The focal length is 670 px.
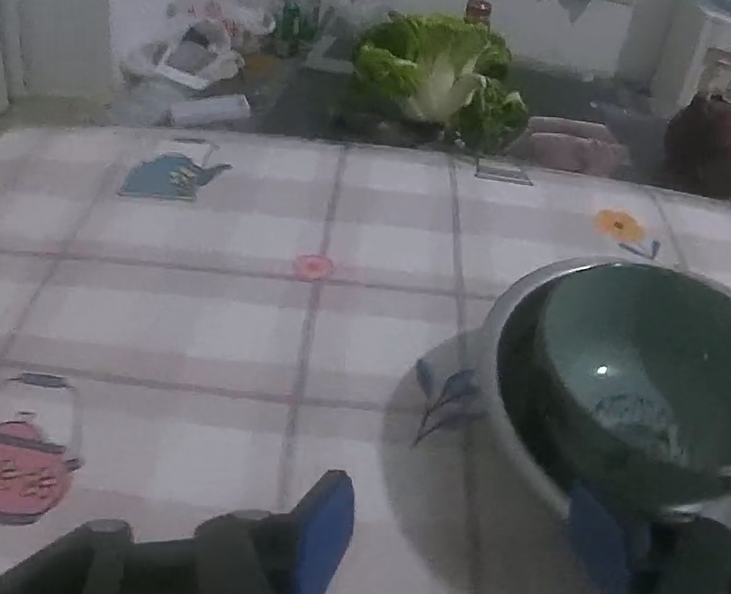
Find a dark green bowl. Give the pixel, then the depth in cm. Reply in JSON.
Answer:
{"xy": [664, 381], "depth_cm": 28.1}

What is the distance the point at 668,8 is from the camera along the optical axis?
1720mm

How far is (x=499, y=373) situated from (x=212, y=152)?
0.891 ft

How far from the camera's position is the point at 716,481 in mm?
199

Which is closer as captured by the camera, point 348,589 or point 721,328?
point 348,589

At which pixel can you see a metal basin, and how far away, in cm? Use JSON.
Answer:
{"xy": [510, 425], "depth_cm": 22.5}

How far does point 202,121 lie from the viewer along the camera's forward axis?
145.3cm

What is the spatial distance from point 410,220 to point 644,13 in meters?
1.79

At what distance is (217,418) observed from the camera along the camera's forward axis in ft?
0.90

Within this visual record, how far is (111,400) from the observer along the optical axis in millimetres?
276

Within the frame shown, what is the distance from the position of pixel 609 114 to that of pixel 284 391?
550 millimetres

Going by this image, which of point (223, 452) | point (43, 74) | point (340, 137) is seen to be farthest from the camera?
point (43, 74)

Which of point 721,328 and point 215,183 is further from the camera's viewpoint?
point 215,183

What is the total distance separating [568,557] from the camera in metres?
0.23

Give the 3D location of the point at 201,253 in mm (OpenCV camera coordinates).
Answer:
(-89, -24, 354)

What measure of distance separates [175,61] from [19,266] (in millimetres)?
1455

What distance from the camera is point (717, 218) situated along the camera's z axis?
0.44m

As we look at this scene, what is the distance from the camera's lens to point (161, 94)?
5.056 feet

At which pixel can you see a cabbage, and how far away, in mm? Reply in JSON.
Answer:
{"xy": [435, 76], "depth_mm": 557}

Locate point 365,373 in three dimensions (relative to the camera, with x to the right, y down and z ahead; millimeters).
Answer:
(0, 34, 300)
